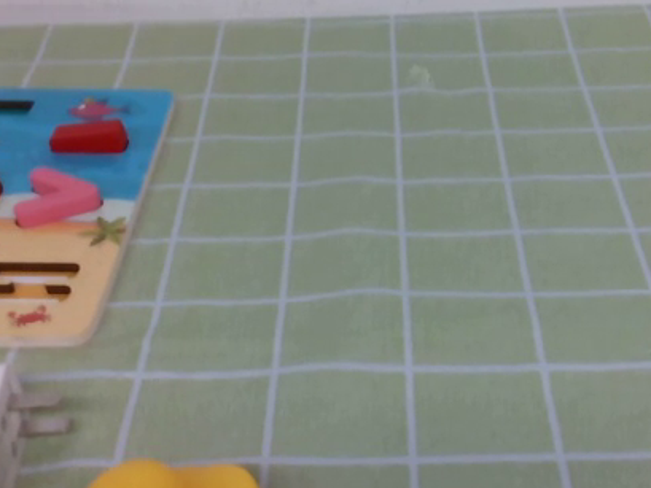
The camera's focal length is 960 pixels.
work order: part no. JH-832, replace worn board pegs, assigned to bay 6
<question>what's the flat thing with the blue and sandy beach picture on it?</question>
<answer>a puzzle board</answer>
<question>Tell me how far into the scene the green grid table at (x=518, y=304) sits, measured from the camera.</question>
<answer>Roughly 15.6 inches from the viewpoint.</answer>
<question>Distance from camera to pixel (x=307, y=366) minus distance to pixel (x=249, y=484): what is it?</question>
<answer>It's 2.6 inches deeper.</answer>
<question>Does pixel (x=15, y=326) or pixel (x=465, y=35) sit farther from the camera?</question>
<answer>Farther: pixel (x=465, y=35)</answer>
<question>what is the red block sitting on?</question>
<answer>the blue part of the beach-themed board</answer>
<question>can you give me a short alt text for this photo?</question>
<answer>a beach-themed puzzle board with colourful pieces lies on a green surface with a white grid.</answer>
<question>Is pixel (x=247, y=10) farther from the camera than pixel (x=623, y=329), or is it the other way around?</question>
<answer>Pixel (x=247, y=10) is the farther one.</answer>
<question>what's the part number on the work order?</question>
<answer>JH-832</answer>
